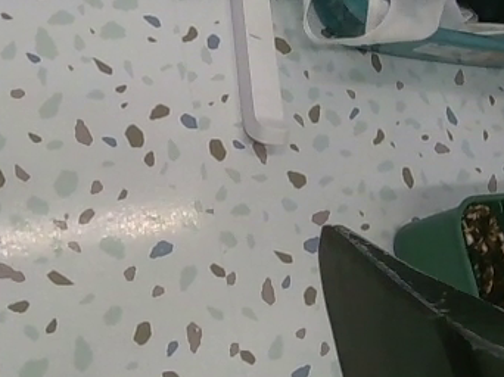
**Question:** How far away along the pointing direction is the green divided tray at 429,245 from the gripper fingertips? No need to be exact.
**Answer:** 170 mm along the approach axis.

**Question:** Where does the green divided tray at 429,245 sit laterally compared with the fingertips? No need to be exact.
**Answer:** 209 mm right, approximately.

